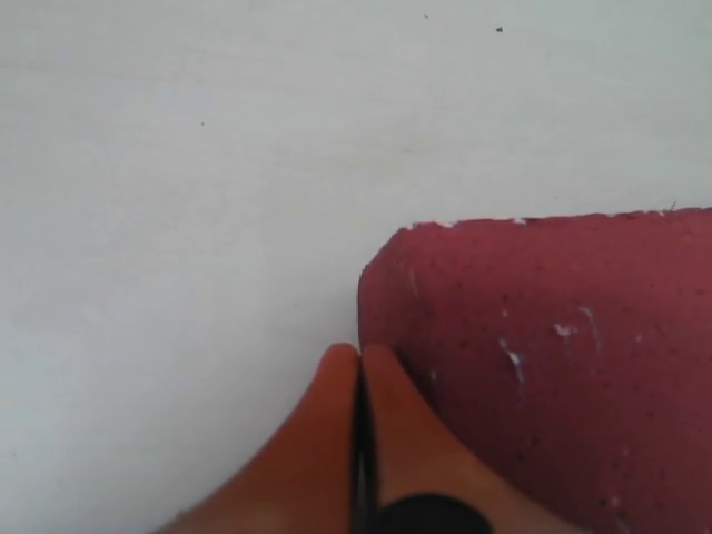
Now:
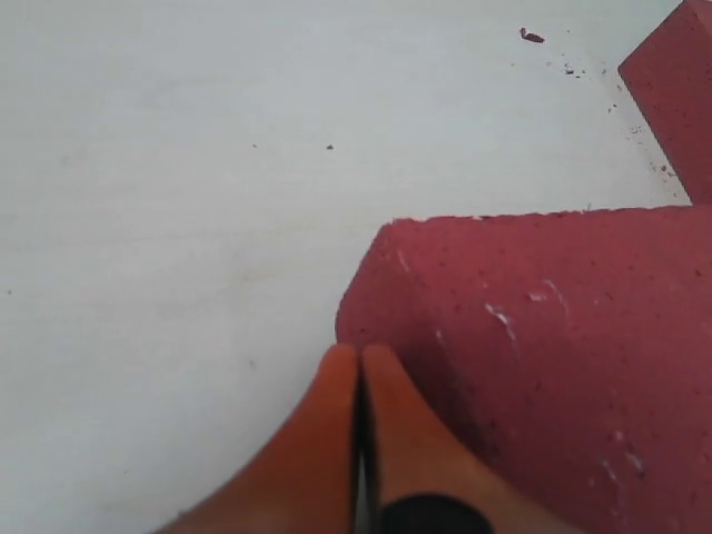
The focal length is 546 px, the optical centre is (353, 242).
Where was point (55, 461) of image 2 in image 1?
[213, 289]
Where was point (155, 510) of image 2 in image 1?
[297, 347]
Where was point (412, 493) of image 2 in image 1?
on the gripper
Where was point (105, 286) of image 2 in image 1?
[258, 139]
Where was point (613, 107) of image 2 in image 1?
out of view
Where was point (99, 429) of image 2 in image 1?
[252, 269]
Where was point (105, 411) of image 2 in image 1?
[257, 253]
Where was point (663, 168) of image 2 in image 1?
out of view
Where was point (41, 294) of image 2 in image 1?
[203, 137]
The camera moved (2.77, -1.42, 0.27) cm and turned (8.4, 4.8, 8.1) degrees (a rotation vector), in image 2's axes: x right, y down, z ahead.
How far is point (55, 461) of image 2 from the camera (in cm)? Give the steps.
Match in image 1: (213, 289)
Lens distortion: small
Without the rotation = (213, 289) rotated by (-8.4, -4.8, -8.1) degrees = (173, 397)
Shift in x = 173 - 55 = 118 px
Pixels from centre = 173 - 353 = -180 px
Depth = (focal length * move right - pixels from centre * move ahead) / shift = (546 * 2.77 - (-180) * 0.27) / 118 = (1512.42 - (-48.6)) / 118 = 1561.02 / 118 = 13.2 cm
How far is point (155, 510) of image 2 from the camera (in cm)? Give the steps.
Match in image 1: (297, 347)
Lens distortion: small
Without the rotation = (297, 347) rotated by (-8.4, -4.8, -8.1) degrees = (269, 445)
Shift in x = 269 - 155 = 114 px
Pixels from centre = 269 - 353 = -84 px
Depth = (focal length * move right - pixels from centre * move ahead) / shift = (546 * 2.77 - (-84) * 0.27) / 114 = (1512.42 - (-22.68)) / 114 = 1535.1 / 114 = 13.5 cm
